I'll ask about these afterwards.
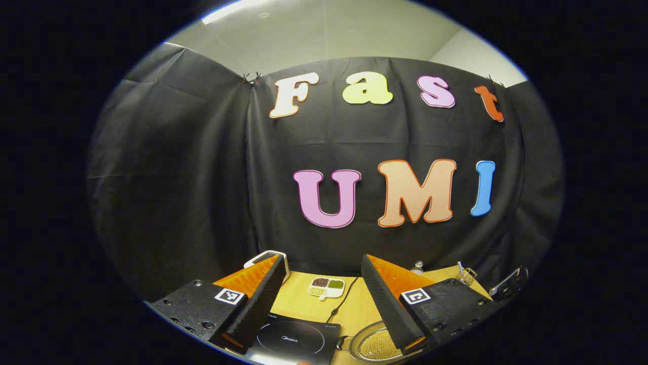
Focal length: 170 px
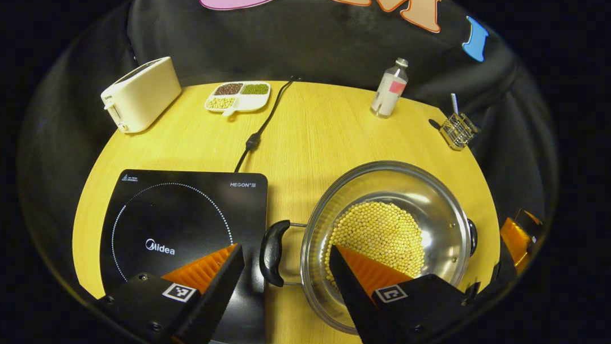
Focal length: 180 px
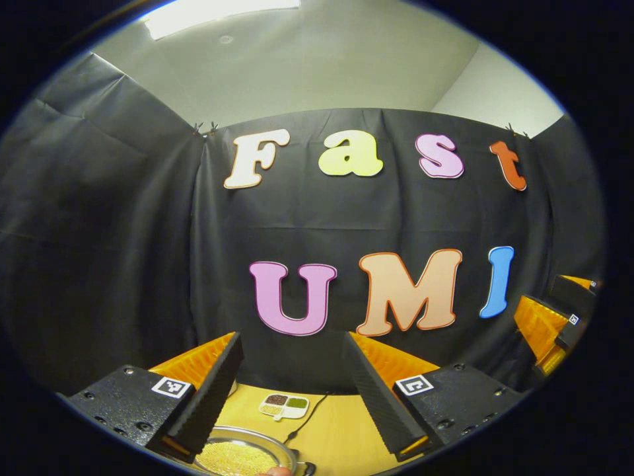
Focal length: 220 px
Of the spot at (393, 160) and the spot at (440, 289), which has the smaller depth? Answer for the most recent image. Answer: the spot at (440, 289)
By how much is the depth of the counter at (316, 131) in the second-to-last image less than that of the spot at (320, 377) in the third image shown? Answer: 24.5 centimeters
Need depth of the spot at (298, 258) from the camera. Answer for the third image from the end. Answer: 77.4 centimeters
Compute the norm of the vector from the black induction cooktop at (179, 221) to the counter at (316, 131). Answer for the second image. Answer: 30.9 centimeters
